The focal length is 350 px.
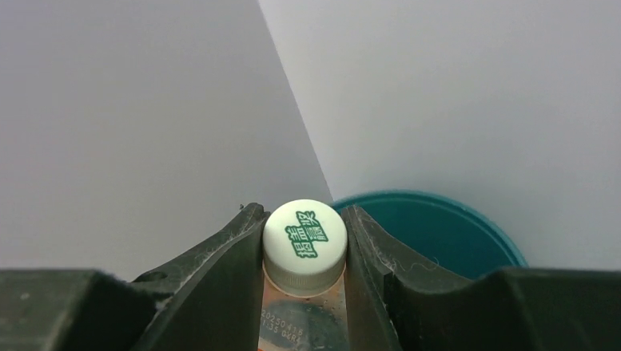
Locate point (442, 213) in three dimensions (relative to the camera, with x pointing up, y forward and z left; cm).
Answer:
(-3.7, 34.0, -12.9)

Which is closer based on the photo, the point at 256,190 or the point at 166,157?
the point at 166,157

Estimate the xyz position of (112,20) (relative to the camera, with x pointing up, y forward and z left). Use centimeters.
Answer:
(12.5, 27.4, 15.9)

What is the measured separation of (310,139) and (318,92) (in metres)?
0.079

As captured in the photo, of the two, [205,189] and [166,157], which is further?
[205,189]

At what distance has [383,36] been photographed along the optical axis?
30.5 cm

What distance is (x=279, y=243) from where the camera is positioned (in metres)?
0.113

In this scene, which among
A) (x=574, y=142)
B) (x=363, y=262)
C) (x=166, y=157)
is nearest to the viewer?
(x=363, y=262)

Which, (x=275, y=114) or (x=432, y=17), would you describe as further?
(x=275, y=114)

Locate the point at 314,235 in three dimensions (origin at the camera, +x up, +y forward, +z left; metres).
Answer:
(-0.020, 0.115, -0.001)

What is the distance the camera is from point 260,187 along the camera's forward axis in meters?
0.415

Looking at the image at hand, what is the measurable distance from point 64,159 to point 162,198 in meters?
0.087

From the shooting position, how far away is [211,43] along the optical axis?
0.338 m

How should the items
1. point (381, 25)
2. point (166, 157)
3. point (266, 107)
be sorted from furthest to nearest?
point (266, 107) → point (166, 157) → point (381, 25)

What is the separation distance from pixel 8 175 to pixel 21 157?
1.5 cm

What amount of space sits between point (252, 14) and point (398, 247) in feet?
1.128

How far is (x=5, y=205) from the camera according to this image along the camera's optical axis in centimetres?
24.7

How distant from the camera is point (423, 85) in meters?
0.311

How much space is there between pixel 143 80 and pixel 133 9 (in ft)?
0.189

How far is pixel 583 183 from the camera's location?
10.80 inches

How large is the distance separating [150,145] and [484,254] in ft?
1.047

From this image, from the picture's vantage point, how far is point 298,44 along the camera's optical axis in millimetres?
373

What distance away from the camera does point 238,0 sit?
35.1 centimetres
